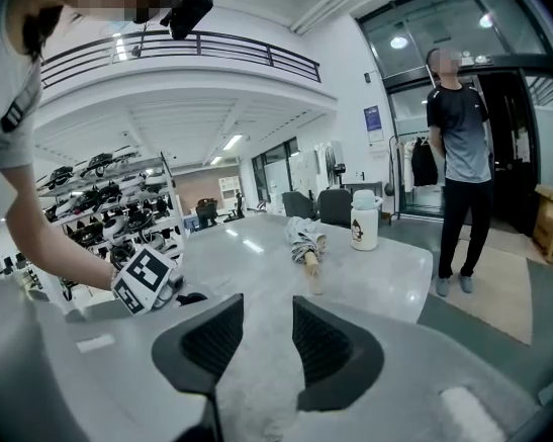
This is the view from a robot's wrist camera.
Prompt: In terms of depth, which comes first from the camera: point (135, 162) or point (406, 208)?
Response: point (135, 162)

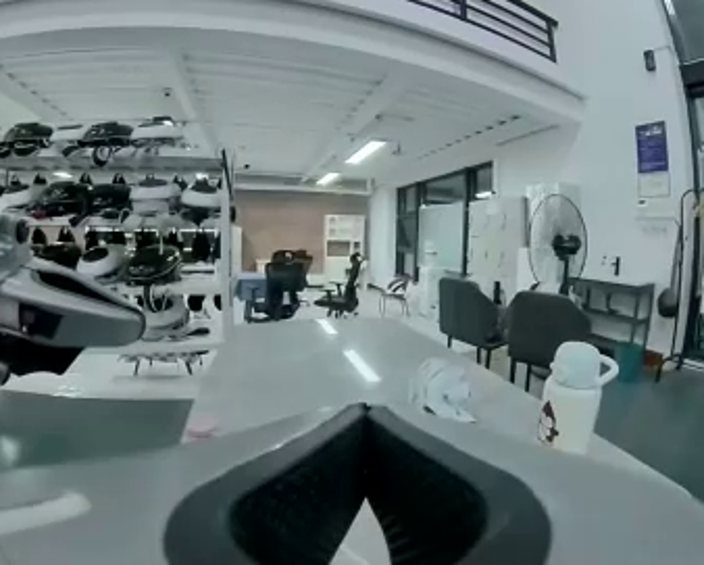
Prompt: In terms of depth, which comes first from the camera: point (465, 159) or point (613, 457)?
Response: point (613, 457)

